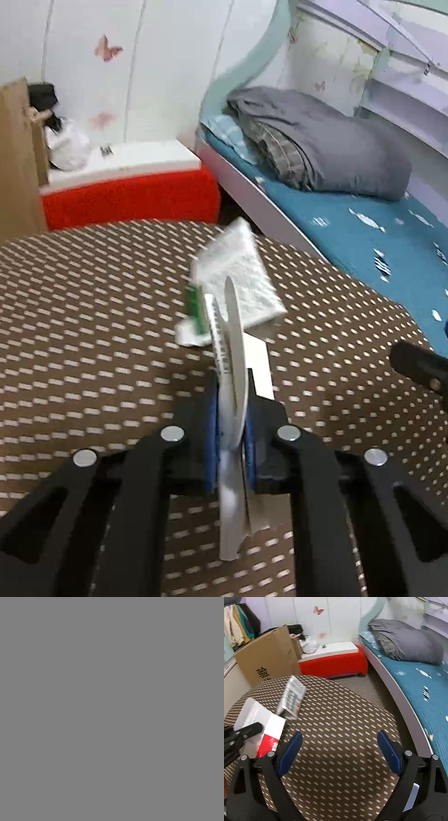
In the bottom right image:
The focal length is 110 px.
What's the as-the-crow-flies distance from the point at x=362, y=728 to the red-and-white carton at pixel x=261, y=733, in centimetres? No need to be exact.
about 17 cm
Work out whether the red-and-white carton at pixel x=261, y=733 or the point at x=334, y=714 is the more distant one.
the point at x=334, y=714
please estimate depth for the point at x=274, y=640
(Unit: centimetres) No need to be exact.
about 51 cm
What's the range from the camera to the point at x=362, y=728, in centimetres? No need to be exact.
about 18 cm
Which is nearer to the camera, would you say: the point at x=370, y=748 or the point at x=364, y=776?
the point at x=364, y=776
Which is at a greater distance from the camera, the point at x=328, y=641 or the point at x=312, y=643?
the point at x=328, y=641
